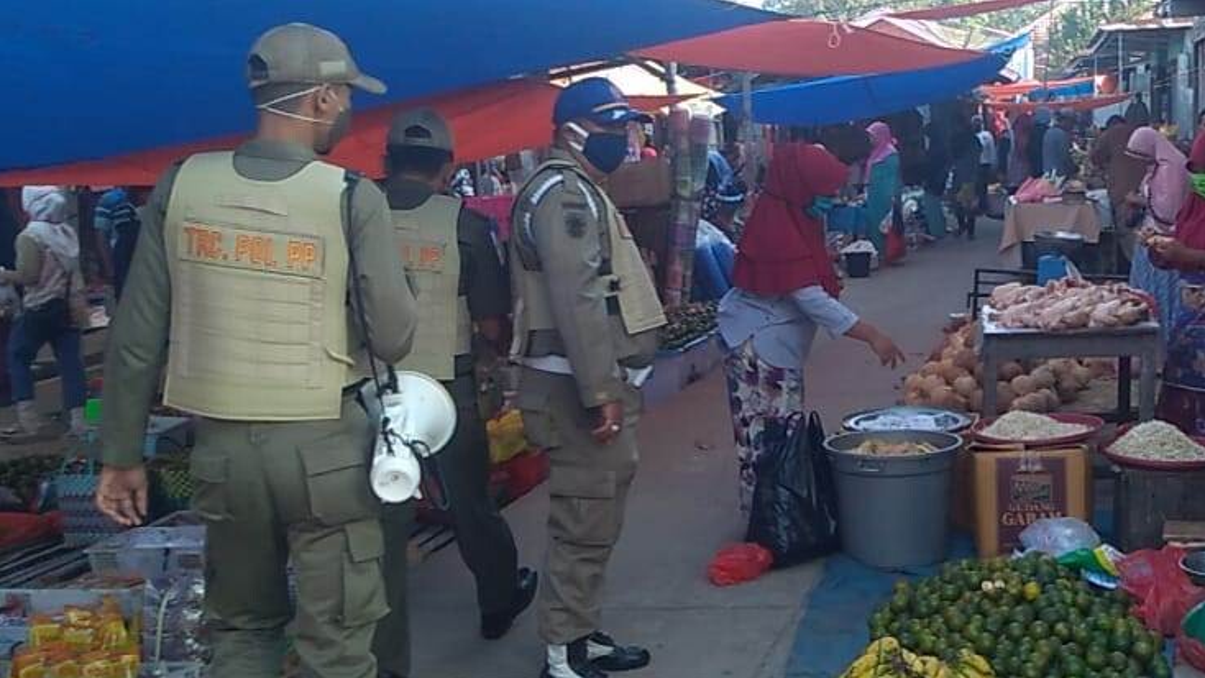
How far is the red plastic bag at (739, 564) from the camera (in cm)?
621.5
